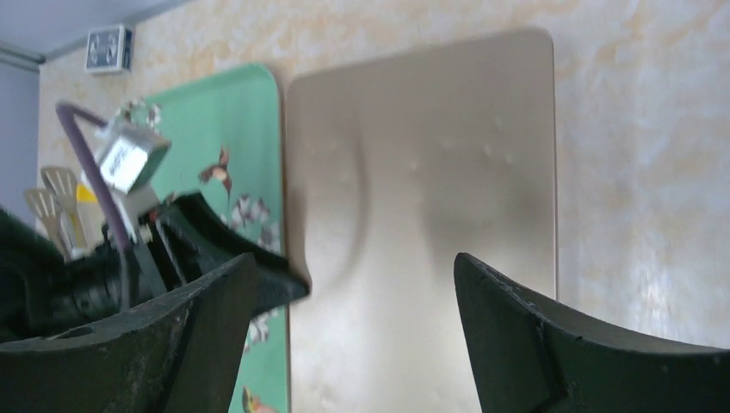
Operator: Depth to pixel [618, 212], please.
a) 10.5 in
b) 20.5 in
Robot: a)
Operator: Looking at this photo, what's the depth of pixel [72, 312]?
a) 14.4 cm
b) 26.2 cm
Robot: b)
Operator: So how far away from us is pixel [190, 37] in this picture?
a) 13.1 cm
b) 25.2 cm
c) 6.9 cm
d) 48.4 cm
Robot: d)
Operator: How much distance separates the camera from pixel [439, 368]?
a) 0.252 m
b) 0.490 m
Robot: a)
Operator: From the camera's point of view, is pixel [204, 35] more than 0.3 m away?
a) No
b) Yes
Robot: b)
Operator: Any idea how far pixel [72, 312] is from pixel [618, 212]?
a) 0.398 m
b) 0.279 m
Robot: a)
